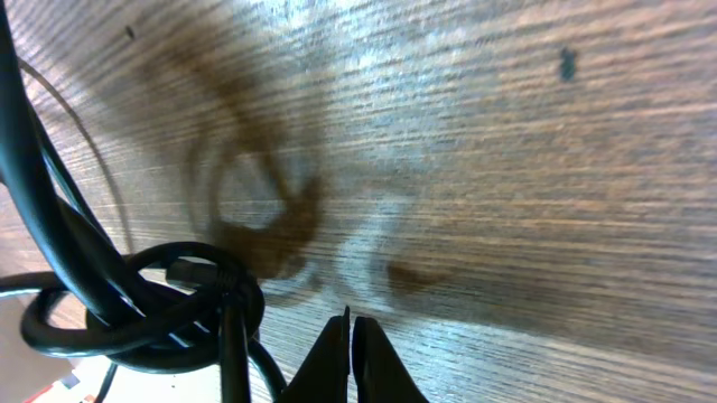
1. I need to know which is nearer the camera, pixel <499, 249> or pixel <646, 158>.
pixel <646, 158>
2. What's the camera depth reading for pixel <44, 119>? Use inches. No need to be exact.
7
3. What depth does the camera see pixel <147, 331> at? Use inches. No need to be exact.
3
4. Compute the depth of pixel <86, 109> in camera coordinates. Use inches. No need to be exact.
6
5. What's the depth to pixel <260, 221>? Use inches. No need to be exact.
4
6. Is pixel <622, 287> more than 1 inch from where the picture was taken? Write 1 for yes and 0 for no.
1
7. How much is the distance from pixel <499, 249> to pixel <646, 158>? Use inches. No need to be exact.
1
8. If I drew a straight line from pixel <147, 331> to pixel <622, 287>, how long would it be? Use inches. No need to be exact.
4
